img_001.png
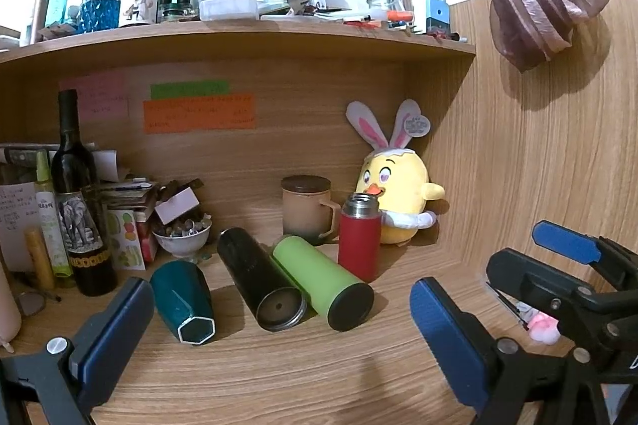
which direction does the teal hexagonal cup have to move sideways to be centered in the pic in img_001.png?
Right

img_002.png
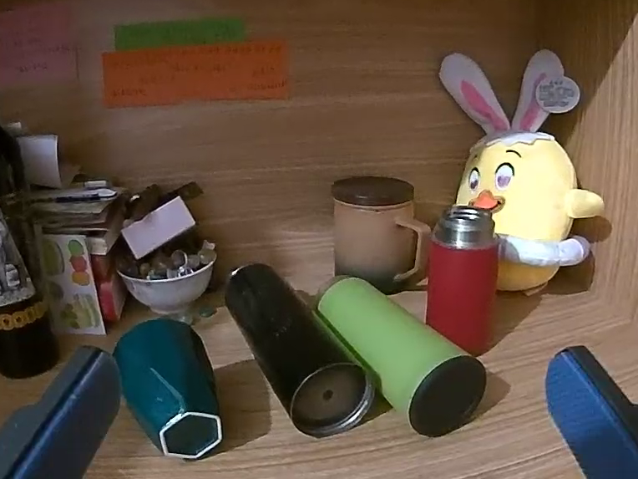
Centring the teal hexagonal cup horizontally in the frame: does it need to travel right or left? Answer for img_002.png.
Right

